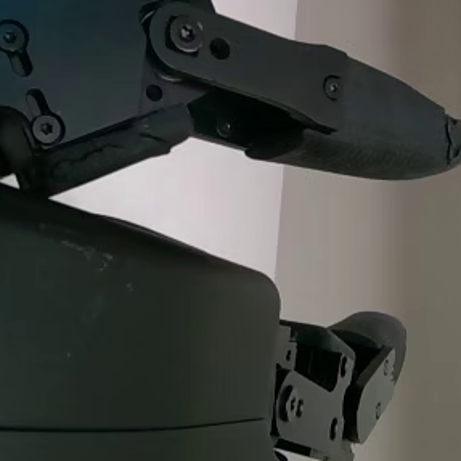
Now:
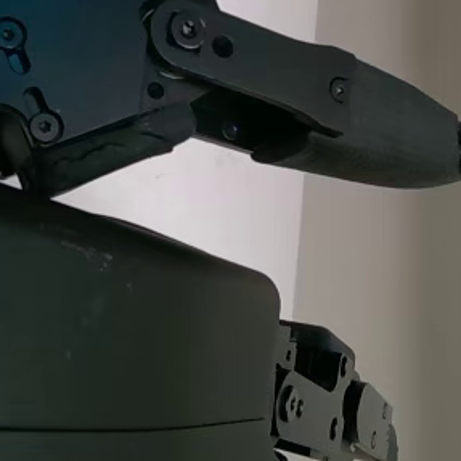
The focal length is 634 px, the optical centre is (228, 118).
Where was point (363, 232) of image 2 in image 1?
[347, 212]
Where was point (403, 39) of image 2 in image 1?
[385, 25]
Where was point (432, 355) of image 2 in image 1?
[415, 330]
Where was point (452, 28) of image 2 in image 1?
[432, 14]
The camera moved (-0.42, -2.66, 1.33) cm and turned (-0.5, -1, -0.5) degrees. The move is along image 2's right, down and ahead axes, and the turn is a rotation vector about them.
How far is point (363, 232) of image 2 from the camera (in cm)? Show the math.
Same point in image 1: (347, 212)
Lens distortion: small
Without the rotation = (347, 212) rotated by (0.5, 1, 0.5) degrees = (358, 208)
Disparity in y = 208 - 232 = -24 px
Pixels from centre = 208 - 118 = 90 px
Depth = (focal length * move down - pixels from centre * move ahead) / disparity = (634 * (-2.66) - 90 * 1.33) / (-24) = (-1686.44 - 119.7) / (-24) = -1806.14 / (-24) = 75.3 cm
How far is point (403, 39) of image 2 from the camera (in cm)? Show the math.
Same point in image 1: (385, 25)
Lens distortion: small
Without the rotation = (385, 25) rotated by (0.5, 1, 0.5) degrees = (398, 20)
Disparity in y = 20 - 39 = -19 px
Pixels from centre = 20 - 118 = -98 px
Depth = (focal length * move down - pixels from centre * move ahead) / disparity = (634 * (-2.66) - (-98) * 1.33) / (-19) = (-1686.44 - (-130.34)) / (-19) = -1556.1 / (-19) = 81.9 cm
